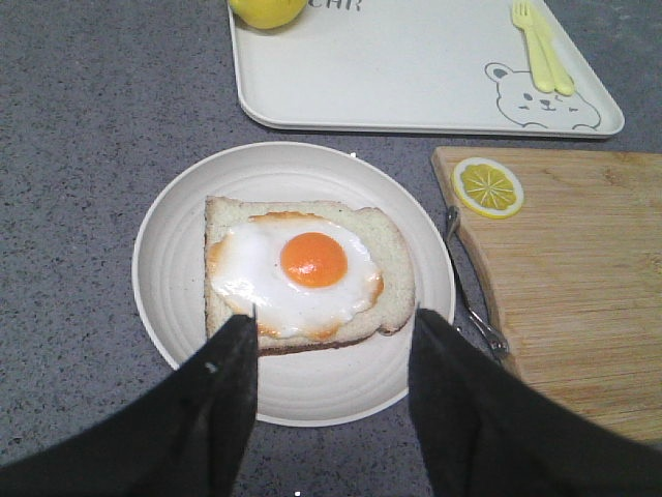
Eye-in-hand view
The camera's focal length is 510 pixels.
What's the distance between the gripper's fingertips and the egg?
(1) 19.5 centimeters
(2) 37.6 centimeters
1
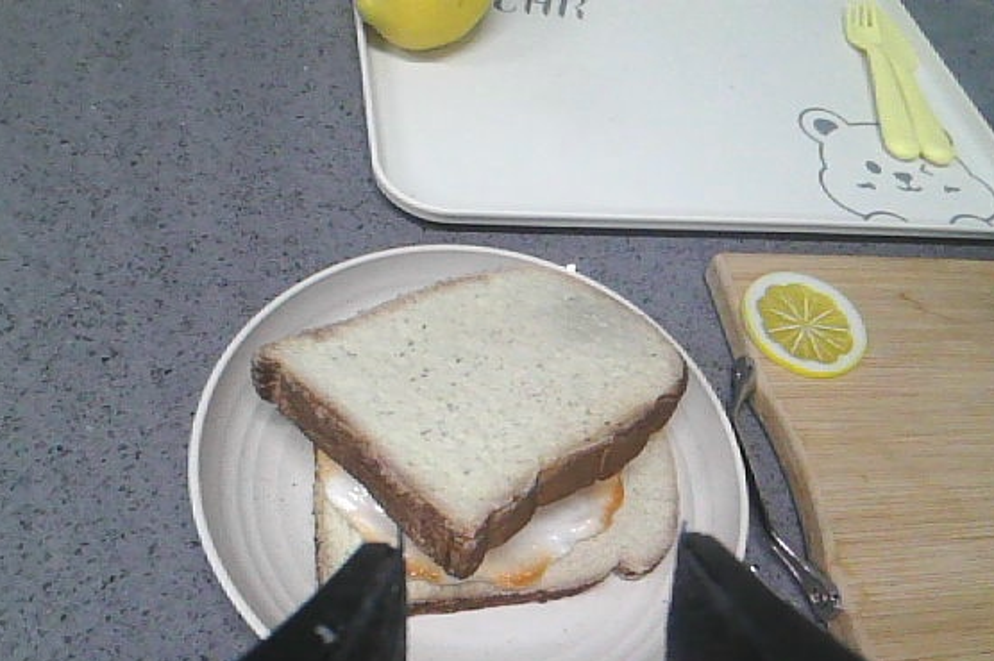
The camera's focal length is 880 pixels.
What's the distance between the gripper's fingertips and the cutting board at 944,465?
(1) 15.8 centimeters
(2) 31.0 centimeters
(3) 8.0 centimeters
2
